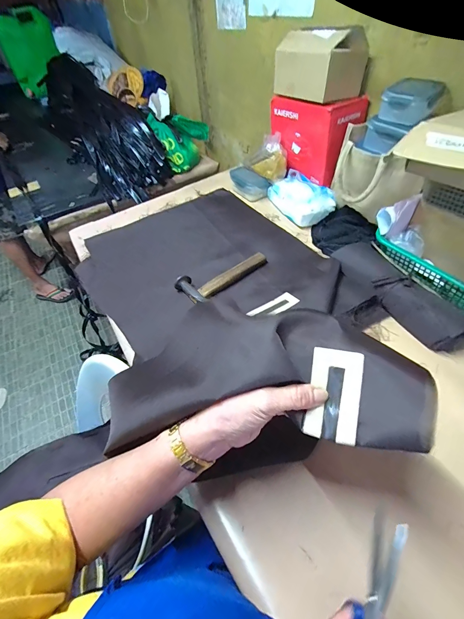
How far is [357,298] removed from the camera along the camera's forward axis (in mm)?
566

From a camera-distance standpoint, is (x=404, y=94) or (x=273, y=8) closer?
(x=404, y=94)

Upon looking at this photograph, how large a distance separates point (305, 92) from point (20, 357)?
183.3cm

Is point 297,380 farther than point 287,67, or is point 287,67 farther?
point 287,67

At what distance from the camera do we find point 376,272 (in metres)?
0.61

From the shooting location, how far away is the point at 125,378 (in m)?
0.46

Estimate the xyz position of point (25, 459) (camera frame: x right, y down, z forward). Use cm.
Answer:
(-57.2, 41.7, 79.5)

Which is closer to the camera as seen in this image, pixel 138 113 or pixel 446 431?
pixel 446 431

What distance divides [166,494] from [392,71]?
953 mm

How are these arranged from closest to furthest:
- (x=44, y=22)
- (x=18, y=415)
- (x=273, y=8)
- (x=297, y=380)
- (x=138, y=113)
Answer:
(x=297, y=380) → (x=273, y=8) → (x=138, y=113) → (x=18, y=415) → (x=44, y=22)

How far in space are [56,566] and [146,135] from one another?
1178 mm

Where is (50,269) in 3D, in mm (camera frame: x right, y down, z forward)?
(-1349, -295, 2136)

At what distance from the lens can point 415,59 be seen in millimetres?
633

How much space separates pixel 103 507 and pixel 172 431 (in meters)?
0.10

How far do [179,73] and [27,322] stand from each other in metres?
1.71

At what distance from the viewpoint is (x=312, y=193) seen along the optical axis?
2.430 feet

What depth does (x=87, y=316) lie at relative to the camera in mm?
1256

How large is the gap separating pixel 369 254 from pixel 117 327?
0.56 m

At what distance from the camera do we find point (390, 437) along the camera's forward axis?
0.756ft

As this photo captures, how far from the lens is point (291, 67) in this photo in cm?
73.6

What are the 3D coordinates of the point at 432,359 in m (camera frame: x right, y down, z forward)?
(0.339, 0.085, 0.484)

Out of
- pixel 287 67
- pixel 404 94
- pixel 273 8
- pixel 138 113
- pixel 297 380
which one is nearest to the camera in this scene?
pixel 297 380

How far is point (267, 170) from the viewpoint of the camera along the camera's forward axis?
0.84m
